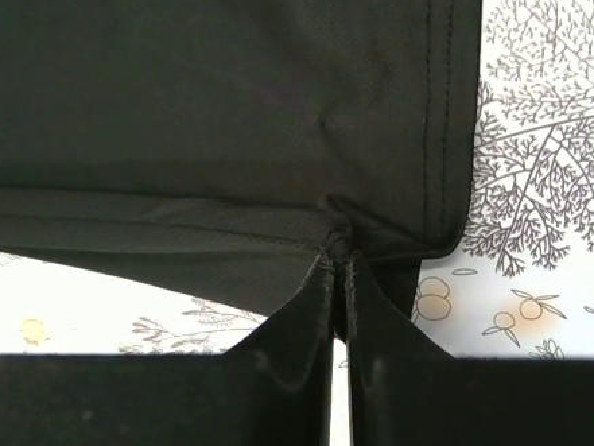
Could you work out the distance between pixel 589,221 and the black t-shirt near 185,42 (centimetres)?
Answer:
Around 14.4 cm.
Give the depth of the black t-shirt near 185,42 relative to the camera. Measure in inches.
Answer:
Close to 7.3 in.
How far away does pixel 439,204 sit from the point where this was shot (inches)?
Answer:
Close to 6.4 in.
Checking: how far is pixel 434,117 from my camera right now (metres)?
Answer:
The camera is 0.156 m from pixel 434,117.
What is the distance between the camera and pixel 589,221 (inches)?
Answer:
Depth: 5.8 in.
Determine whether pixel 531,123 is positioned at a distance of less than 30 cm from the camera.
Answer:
yes
